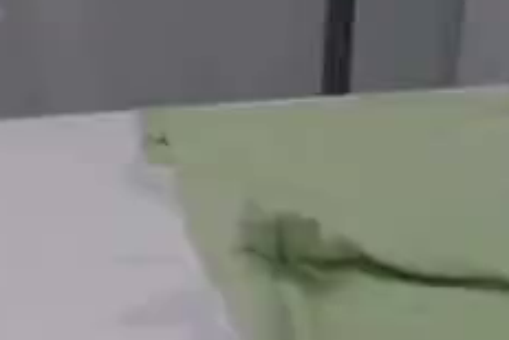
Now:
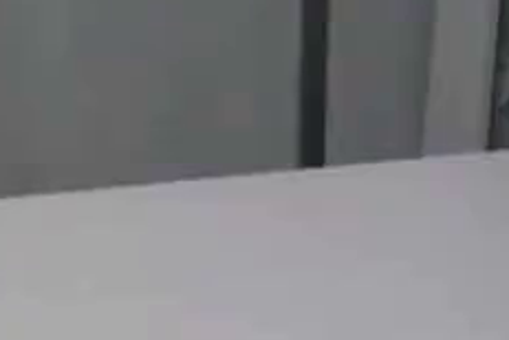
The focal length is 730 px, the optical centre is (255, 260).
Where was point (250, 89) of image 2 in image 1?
[271, 16]
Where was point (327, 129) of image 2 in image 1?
[353, 56]
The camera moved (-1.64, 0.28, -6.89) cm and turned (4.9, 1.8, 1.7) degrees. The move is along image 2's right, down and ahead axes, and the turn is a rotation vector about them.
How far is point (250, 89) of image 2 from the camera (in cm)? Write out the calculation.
Same point in image 1: (271, 16)
Lens distortion: small
Without the rotation = (271, 16) rotated by (-4.9, -1.8, -1.7) degrees = (242, 84)
Parallax in x = 242 − 250 = -8 px, too small to triangulate
Depth by eye ≈ 165.1 cm
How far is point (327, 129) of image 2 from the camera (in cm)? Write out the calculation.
Same point in image 1: (353, 56)
Lens distortion: small
Without the rotation = (353, 56) rotated by (-4.9, -1.8, -1.7) degrees = (323, 120)
Parallax in y = 120 − 129 = -9 px, too small to triangulate
Depth by eye ≈ 173.5 cm
